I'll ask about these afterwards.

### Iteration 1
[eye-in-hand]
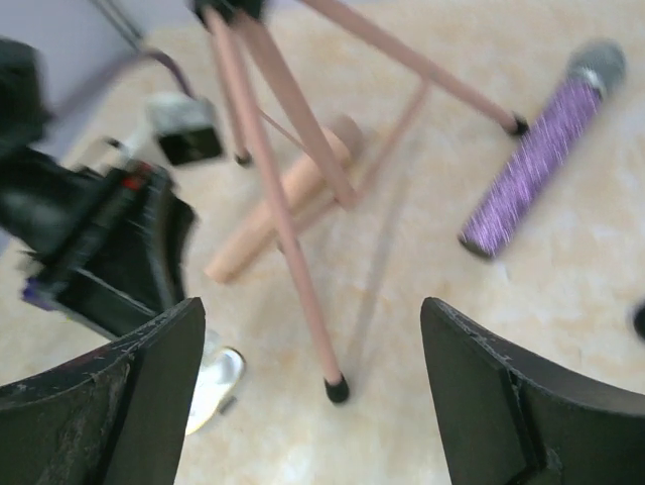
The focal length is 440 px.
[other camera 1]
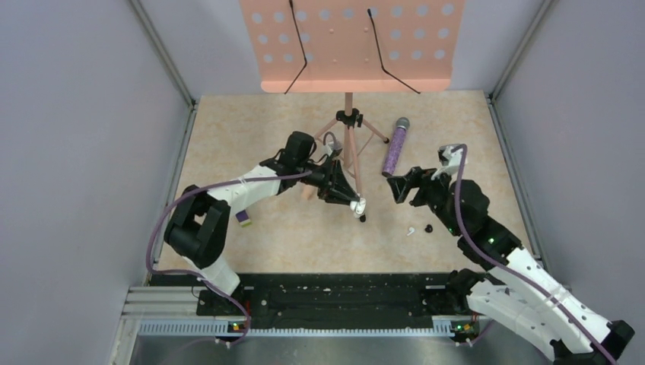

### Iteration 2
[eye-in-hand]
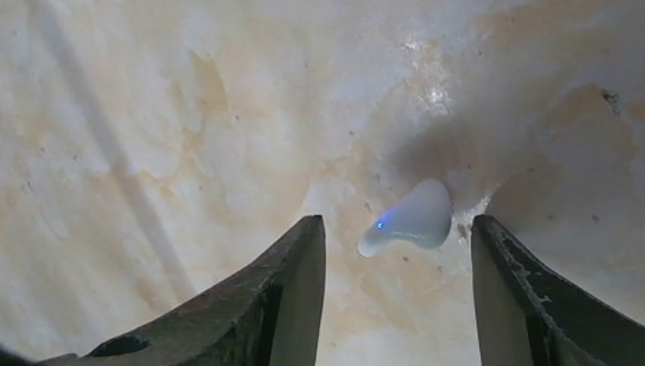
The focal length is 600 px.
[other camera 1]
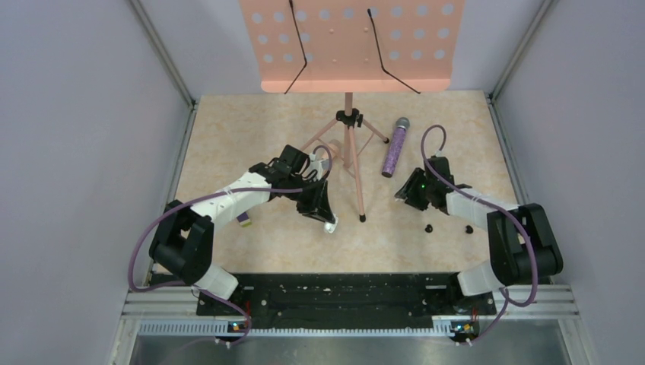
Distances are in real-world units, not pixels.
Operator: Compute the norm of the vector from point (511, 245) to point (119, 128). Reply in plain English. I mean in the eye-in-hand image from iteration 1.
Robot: approx 0.636 meters
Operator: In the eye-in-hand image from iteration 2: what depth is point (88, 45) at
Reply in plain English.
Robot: Around 0.216 meters.
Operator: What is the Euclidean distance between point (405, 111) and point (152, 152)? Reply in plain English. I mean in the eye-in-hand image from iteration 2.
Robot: Looks like 0.107 meters.
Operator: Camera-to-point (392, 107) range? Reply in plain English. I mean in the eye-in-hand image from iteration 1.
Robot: Looks like 0.524 meters.
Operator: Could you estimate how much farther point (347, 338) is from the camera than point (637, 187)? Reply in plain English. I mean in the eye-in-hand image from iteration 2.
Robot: Approximately 0.079 meters.
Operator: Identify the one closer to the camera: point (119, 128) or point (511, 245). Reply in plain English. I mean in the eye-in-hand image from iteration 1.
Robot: Looks like point (511, 245).
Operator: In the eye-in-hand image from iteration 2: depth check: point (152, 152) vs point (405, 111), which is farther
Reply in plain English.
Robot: Point (152, 152) is more distant.
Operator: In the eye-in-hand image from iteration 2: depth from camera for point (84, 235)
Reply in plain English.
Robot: About 0.276 meters from the camera.
